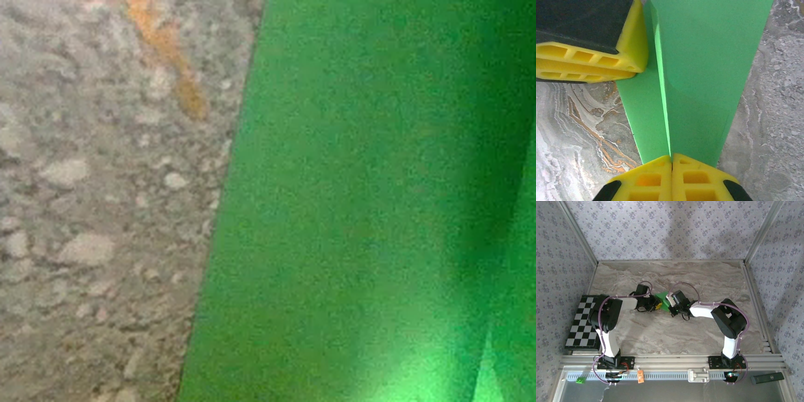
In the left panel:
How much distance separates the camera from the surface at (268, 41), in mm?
60 mm
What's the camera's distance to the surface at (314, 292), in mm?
79 mm
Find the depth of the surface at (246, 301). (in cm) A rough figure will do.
7 cm
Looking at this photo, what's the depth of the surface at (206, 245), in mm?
67 mm
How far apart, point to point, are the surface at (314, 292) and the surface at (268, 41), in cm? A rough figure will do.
3 cm
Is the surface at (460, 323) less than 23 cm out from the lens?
yes
